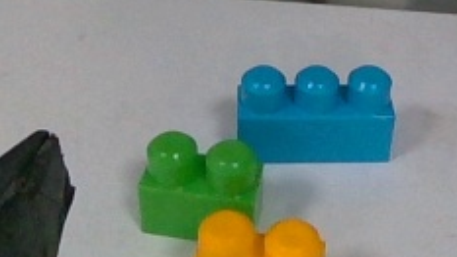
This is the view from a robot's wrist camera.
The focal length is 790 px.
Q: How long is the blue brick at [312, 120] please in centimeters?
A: Approximately 9.5 centimetres.
